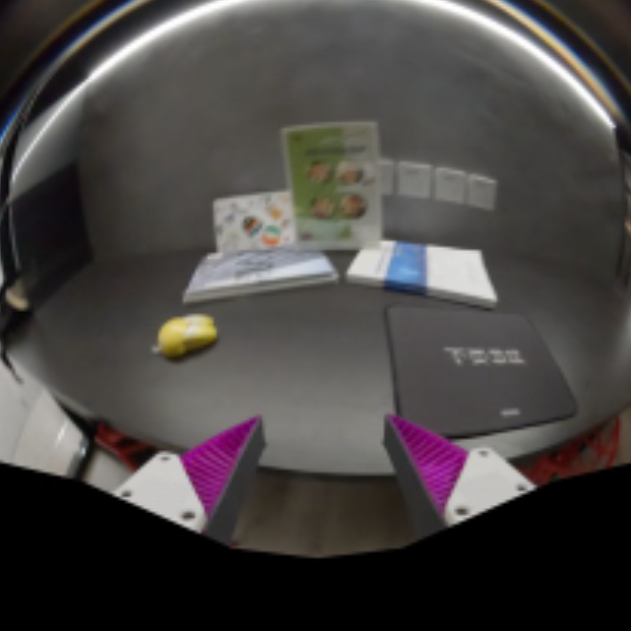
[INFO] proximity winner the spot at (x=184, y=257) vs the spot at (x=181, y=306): spot at (x=181, y=306)
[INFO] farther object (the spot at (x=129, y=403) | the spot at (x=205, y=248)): spot at (x=205, y=248)
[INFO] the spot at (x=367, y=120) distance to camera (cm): 52.4
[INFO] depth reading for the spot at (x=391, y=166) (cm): 58.1
